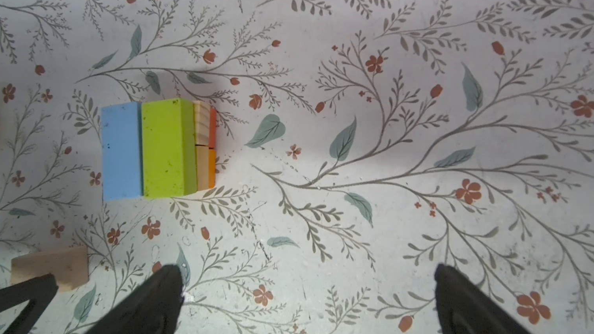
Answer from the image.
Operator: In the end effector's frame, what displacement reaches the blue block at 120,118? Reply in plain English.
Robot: Roughly 12.6 centimetres to the left, 1.4 centimetres up and 10.5 centimetres forward.
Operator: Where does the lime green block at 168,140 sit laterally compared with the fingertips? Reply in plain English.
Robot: I'd say 9.0 centimetres to the left.
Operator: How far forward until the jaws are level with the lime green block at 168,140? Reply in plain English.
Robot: I'd say 9.1 centimetres.
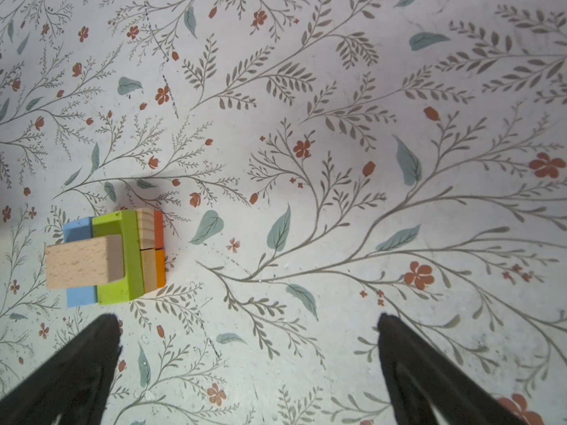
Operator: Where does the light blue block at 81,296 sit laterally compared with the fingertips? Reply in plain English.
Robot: I'd say 12.4 centimetres to the left.
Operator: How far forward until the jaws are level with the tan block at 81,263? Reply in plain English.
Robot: I'd say 8.1 centimetres.
